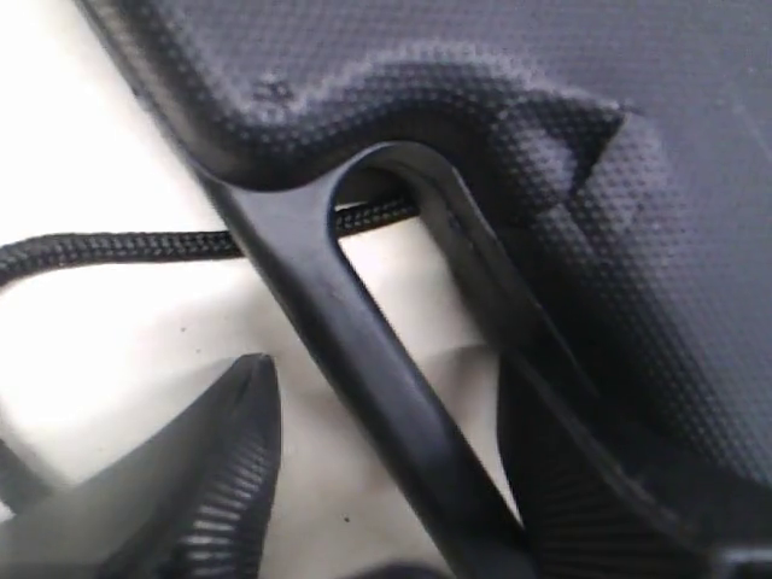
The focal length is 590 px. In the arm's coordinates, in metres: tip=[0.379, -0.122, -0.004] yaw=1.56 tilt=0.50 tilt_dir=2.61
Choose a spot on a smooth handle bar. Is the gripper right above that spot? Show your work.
Smooth handle bar: at (361, 362)
Spot straight below the gripper: (392, 420)
Offset right in the image ≈ -0.011 m
Offset up in the image ≈ 0.015 m
Image right, in the arm's axes = (cos(yaw), sin(yaw)) = (cos(1.56), sin(1.56)) = (0.011, 1.000)
Image up, in the arm's axes = (-sin(yaw), cos(yaw)) = (-1.000, 0.011)
Move = offset right × image right + offset up × image up = -0.011 × (0.011, 1.000) + 0.015 × (-1.000, 0.011) = (-0.015, -0.011) m
Target = tip + move = (0.379, -0.122) + (-0.015, -0.011) = (0.364, -0.133) m
Length of the move = √((-0.015)² + (-0.011)²) = 0.019 m
Lined up (within 0.02 m)? 0.019 < 0.02, so yes
